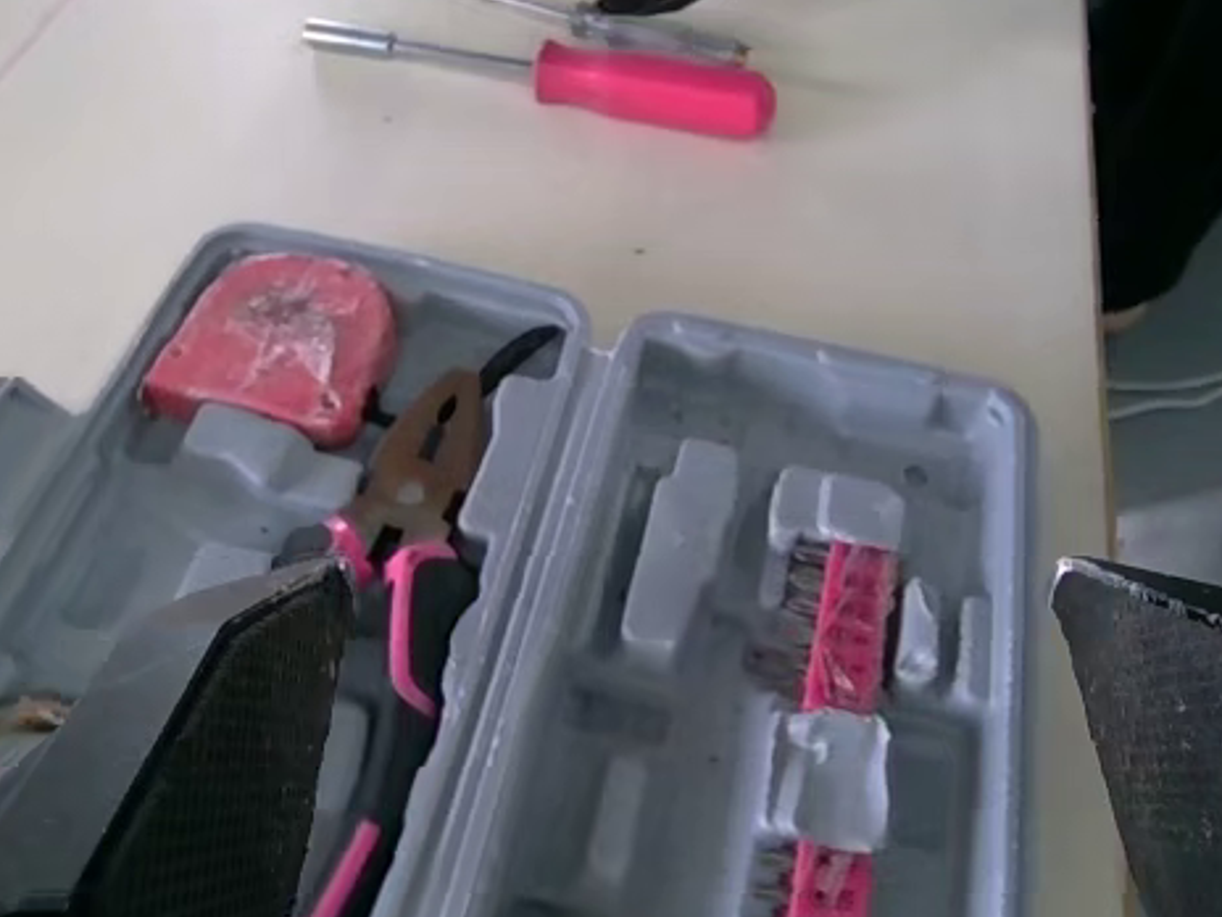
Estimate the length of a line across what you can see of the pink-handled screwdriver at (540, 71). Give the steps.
True span ≈ 18.3 cm
Edge pixels: (303, 32), (773, 110)
Span in the image = √((773 − 303)² + (110 − 32)²) = 476 px
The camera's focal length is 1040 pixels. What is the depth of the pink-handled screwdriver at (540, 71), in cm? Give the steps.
Distance from the camera = focal length × true span / span in the image = 1040 × 18.3 / 476 = 40.0 cm
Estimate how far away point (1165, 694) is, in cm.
8.3
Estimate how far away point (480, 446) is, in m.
0.283
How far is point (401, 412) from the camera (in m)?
0.294
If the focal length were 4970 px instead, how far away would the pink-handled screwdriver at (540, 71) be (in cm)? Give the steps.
Distance from the camera = focal length × true span / span in the image = 4970 × 18.3 / 476 = 191.1 cm
